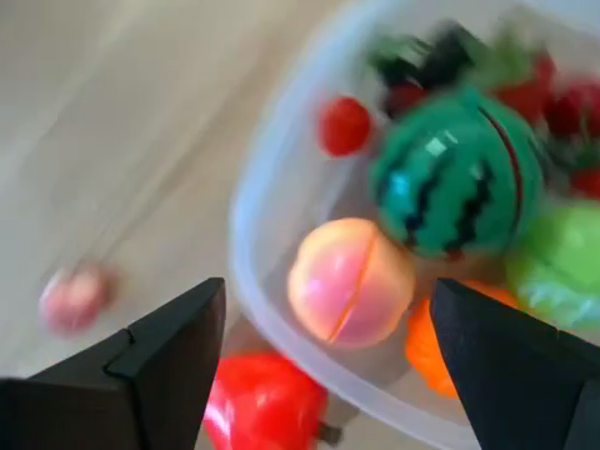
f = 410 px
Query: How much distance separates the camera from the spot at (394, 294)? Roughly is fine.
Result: Its depth is about 16 centimeters.
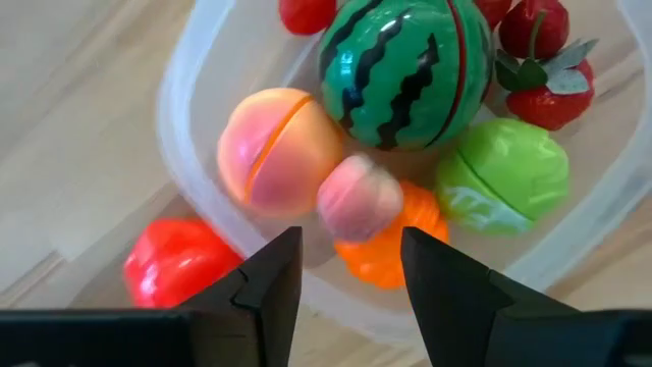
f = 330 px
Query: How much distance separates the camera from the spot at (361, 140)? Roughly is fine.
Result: Its depth is about 12 centimeters.
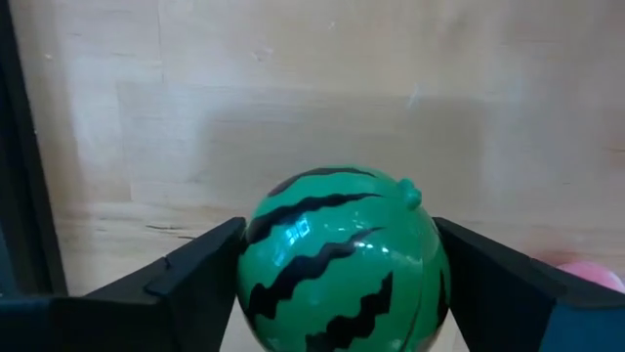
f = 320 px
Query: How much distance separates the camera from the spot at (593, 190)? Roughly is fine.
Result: Its depth is about 12 centimeters.
